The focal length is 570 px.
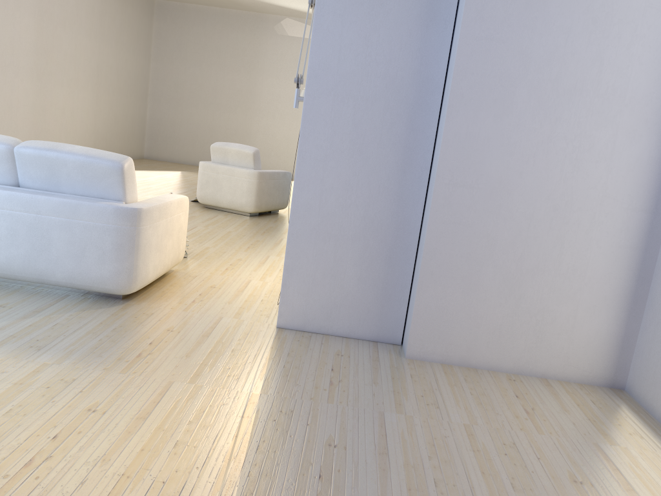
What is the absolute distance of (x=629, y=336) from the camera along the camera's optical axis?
298 cm

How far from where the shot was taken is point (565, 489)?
2.02 meters

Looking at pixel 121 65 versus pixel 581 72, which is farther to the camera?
pixel 121 65

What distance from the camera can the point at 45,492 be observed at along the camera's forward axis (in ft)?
5.39

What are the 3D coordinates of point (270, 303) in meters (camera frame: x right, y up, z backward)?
(-0.38, -0.36, -3.69)

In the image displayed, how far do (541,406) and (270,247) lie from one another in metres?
3.26

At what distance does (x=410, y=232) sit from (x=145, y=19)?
11497 mm

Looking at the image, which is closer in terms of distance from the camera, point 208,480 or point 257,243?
point 208,480

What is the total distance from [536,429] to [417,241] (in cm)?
114

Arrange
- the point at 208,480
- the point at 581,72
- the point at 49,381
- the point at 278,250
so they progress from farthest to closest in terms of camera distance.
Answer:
the point at 278,250, the point at 581,72, the point at 49,381, the point at 208,480

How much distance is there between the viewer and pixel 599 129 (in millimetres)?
2793

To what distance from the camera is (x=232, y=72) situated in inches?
516

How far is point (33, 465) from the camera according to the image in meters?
1.76

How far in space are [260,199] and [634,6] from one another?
4945 millimetres

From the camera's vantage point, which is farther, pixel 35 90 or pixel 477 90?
pixel 35 90

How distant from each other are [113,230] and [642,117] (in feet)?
9.21

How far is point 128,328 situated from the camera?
2.95 metres

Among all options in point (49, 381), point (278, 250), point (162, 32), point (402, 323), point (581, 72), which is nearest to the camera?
point (49, 381)

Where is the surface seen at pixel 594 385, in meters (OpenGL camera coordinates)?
(1.40, -0.73, -3.04)

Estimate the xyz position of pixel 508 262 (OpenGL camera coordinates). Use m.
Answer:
(0.92, -0.07, -2.94)

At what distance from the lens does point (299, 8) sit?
11.9 m

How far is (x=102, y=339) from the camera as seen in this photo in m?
2.77

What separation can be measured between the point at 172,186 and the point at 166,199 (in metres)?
5.54
